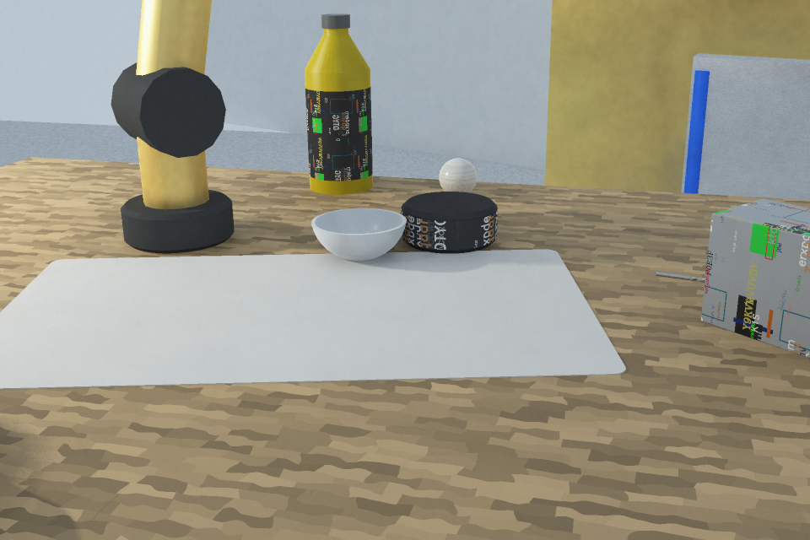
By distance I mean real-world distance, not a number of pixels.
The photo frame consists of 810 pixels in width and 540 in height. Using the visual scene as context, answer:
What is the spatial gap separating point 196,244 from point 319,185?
218mm

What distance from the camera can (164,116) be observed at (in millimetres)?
768

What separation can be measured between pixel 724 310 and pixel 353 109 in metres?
0.470

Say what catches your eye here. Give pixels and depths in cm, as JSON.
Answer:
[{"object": "bowl", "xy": [359, 224], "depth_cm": 82.1}, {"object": "can", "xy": [450, 222], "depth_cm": 78.0}]

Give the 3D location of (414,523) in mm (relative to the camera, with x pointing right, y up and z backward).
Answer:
(4, -117, -426)

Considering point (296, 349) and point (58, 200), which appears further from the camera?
point (58, 200)

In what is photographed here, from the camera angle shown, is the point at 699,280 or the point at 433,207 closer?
the point at 699,280

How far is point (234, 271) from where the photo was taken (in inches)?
29.81

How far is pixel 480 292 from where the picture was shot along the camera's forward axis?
2.313 feet

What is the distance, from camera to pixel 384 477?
463 millimetres

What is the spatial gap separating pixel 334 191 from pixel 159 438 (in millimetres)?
519

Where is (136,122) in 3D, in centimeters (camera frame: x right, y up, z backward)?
(-22.4, 12.3, -77.2)

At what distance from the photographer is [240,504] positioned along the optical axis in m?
0.442

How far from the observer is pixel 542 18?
4.348m

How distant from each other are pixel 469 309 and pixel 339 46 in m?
0.397

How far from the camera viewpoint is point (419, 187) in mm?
1013

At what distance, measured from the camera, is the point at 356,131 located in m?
0.971

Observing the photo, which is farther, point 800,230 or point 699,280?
point 699,280
